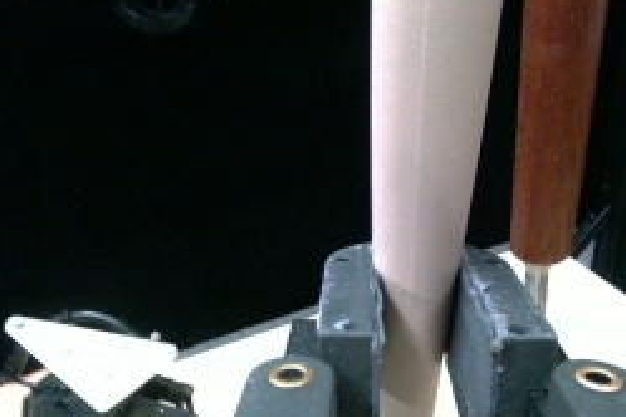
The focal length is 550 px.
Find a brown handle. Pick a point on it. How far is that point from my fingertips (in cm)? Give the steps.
Where the fingertips would meet: at (402, 280), depth ≈ 11.2 cm
Brown handle: at (549, 91), depth ≈ 13.6 cm
Ahead = object depth − fingertip depth = 13.6 − 11.2 = 2.4 cm
Right of the fingertips ≈ 3.9 cm
Down from the fingertips ≈ -4.6 cm
Straight-line distance = √(ahead² + right² + down²) = √(2.4² + 3.9² + (-4.6)²) = 6.5 cm
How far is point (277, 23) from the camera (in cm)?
104.9
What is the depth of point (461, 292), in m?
0.092
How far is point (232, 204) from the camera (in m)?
1.195
